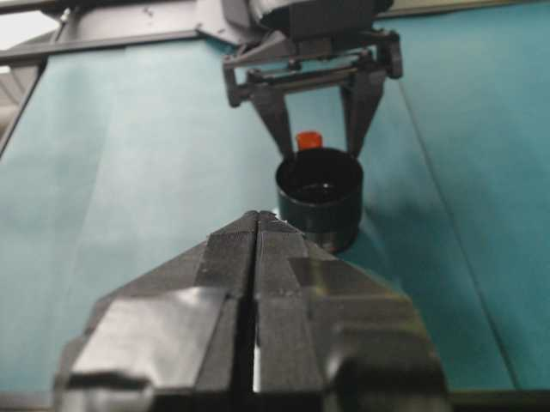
what is distance of the surface at column 316, row 107 to the camera
[A] 61.2cm
[B] 116.7cm
[C] 222.5cm
A

For this image, determine the depth of the surface at column 526, row 111.
[A] 240.7cm
[B] 93.0cm
[C] 149.6cm
[D] 57.8cm
D

Which is nearest the camera out of the surface at column 495, row 118 and the surface at column 101, row 253?
[A] the surface at column 101, row 253
[B] the surface at column 495, row 118
A

